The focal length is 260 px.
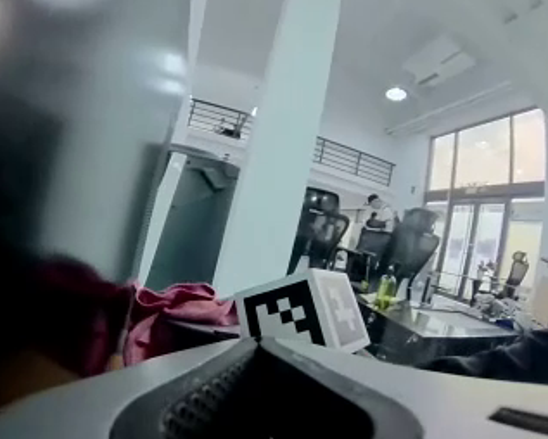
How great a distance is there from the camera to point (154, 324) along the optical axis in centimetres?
24.1

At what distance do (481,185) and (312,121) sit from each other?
5.841 m

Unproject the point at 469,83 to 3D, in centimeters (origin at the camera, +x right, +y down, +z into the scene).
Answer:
(412.1, -278.3, 443.9)

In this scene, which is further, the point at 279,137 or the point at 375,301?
the point at 375,301

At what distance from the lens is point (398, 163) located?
656.5cm

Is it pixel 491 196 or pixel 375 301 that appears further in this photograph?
pixel 491 196

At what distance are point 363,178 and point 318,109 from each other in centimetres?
626.6

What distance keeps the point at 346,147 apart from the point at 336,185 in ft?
3.332

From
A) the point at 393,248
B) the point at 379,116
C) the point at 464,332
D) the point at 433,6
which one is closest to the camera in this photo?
the point at 464,332

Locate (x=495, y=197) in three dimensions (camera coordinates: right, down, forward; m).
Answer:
(4.477, -0.407, 4.471)

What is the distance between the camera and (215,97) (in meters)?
6.068

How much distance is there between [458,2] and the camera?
3.082 meters

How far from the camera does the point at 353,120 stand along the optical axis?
252.65 inches

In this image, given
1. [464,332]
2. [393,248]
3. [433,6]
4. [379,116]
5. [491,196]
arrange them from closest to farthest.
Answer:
[464,332], [393,248], [433,6], [491,196], [379,116]

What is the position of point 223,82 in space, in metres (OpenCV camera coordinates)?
(-1.214, -3.435, 5.971)

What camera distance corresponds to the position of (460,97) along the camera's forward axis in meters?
4.720

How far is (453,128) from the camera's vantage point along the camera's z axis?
5.538m

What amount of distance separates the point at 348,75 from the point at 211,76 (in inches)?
129.63

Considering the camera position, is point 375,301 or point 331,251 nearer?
point 375,301

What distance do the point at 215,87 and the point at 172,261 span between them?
600.0cm

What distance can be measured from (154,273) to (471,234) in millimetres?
6056

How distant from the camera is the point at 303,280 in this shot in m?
0.179

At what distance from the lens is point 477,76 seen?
4.215 m
